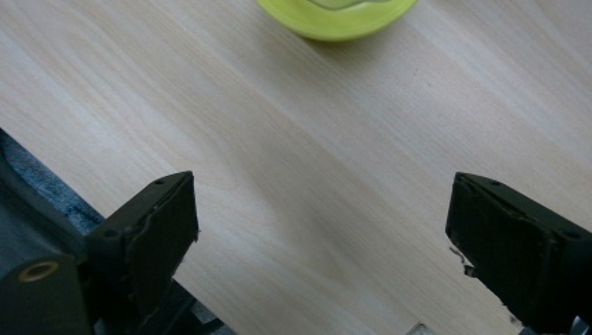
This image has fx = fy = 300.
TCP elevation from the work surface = 0.05 m
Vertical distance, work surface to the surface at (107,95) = 0.00 m
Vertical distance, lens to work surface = 0.16 m
